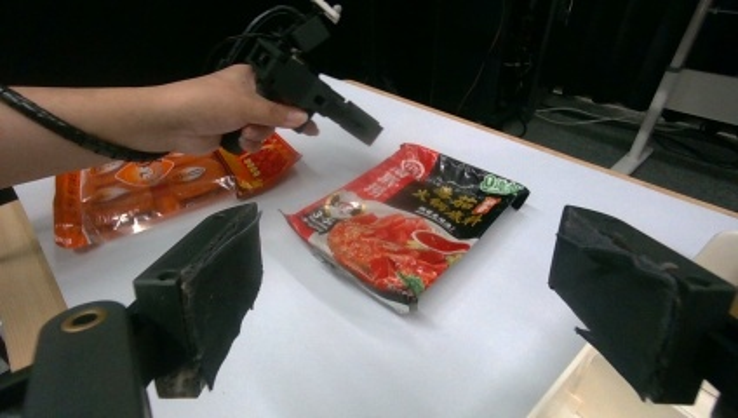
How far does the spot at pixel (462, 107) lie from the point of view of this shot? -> about 65.5 inches
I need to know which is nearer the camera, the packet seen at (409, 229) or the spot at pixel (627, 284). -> the spot at pixel (627, 284)
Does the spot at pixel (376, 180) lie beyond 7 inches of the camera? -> yes
